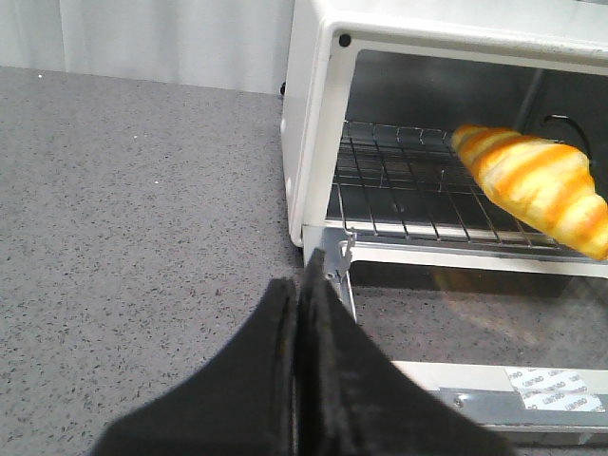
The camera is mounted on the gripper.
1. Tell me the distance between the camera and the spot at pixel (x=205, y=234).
42 cm
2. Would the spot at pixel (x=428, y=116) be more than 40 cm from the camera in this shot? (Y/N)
Y
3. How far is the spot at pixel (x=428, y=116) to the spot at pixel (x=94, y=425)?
45 cm
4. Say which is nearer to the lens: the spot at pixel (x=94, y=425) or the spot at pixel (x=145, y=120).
the spot at pixel (x=94, y=425)
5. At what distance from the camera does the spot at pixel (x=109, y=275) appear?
36 cm
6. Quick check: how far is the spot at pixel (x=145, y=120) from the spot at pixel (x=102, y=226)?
22 cm
